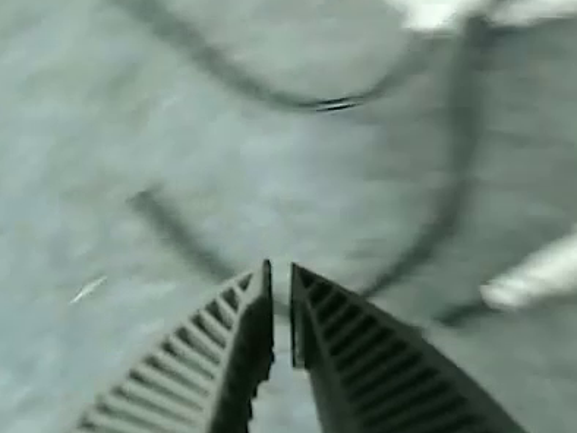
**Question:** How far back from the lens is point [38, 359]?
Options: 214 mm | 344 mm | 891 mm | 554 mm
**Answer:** 214 mm

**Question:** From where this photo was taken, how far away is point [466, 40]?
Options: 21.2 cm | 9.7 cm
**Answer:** 21.2 cm

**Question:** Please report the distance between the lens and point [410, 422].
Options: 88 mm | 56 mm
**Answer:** 88 mm

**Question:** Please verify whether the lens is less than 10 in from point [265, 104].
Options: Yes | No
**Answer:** Yes

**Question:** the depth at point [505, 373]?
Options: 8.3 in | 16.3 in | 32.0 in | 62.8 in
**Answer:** 8.3 in

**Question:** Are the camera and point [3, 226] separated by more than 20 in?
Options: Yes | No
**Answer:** No

